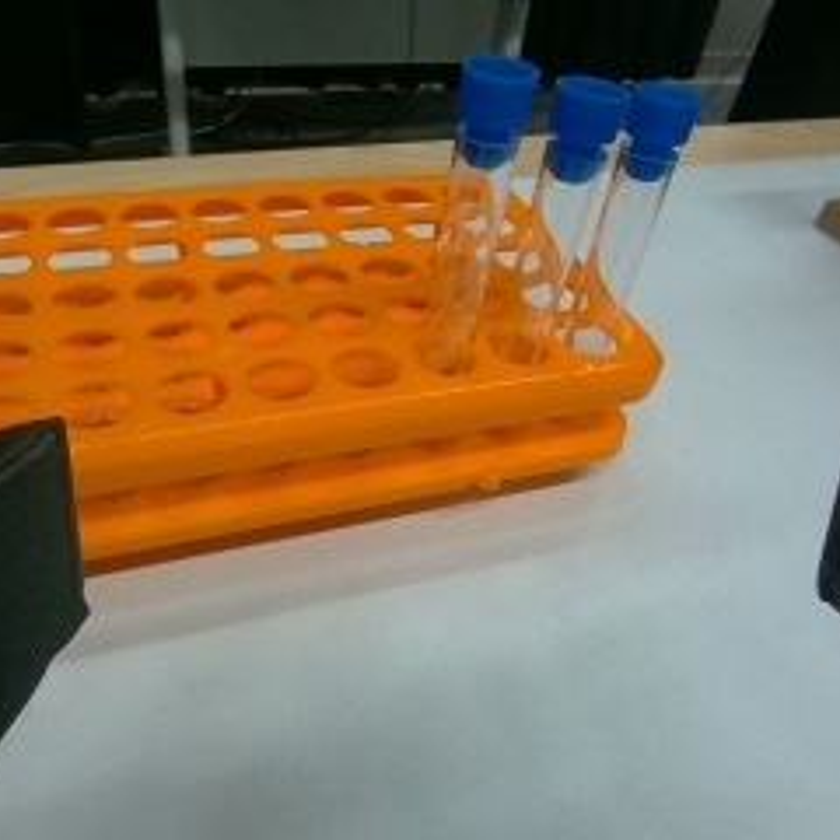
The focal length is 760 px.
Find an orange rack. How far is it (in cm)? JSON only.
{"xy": [194, 320], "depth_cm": 20.8}
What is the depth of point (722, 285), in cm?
34.6
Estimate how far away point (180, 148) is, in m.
1.606
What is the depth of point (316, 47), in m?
1.607
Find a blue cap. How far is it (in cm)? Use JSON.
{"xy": [593, 99], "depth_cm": 16.3}
